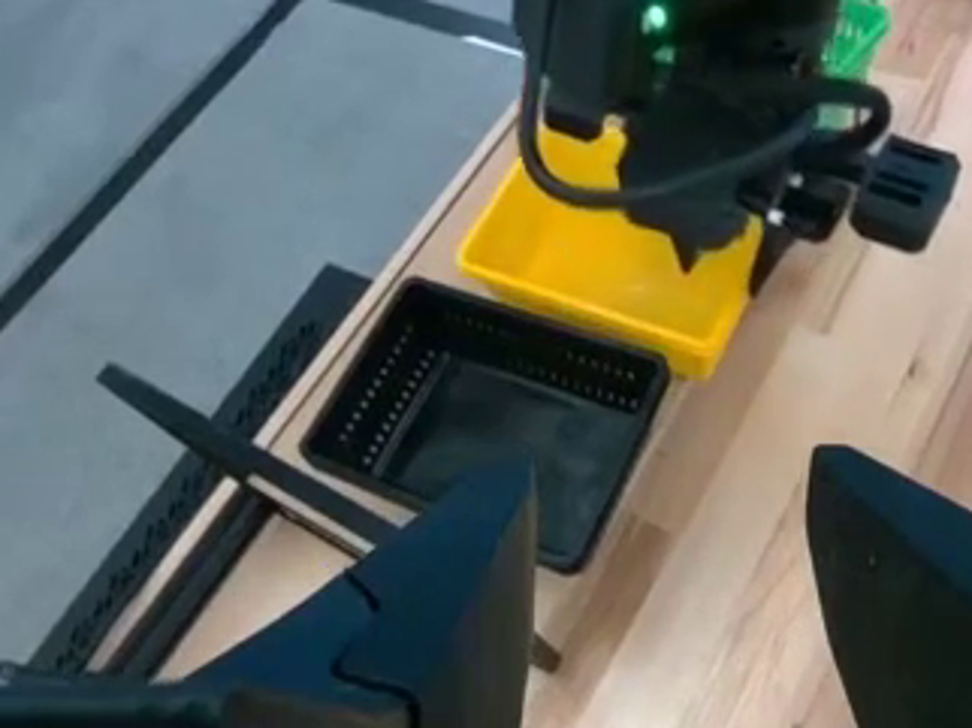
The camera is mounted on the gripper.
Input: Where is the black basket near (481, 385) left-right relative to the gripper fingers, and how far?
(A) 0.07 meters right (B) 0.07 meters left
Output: B
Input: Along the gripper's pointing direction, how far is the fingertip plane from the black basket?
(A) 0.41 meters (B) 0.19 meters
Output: A
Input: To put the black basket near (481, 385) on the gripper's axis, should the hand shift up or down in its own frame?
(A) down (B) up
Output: A
